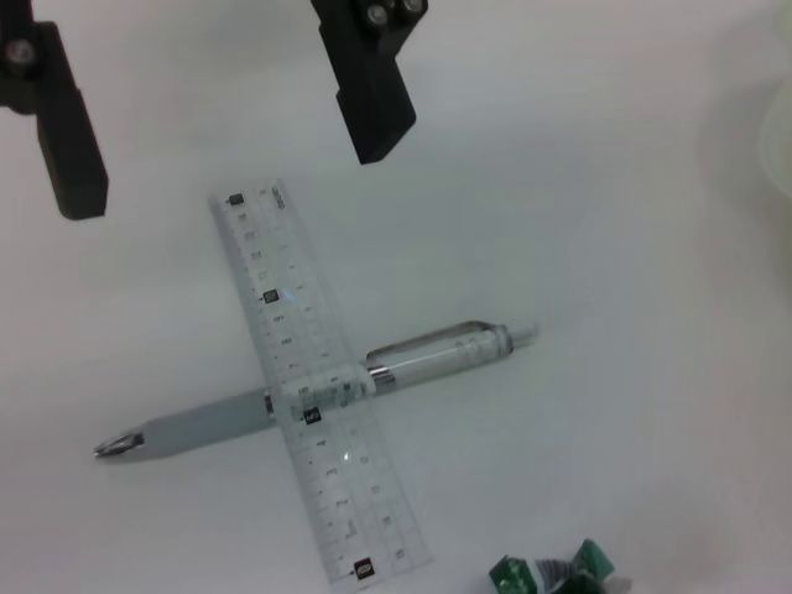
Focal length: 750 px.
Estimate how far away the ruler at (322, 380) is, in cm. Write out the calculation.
Real span ~ 3.0 cm
Endpoints: (273, 397), (362, 368)
Apparent span = sqrt((362 - 273)**2 + (397 - 368)**2) = 94 px
Distance from the camera = focal length * real span / apparent span = 750 * 3.0 / 94 = 23.9 cm
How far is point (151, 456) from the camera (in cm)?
24.0
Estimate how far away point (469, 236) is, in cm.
28.8
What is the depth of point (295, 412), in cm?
24.3
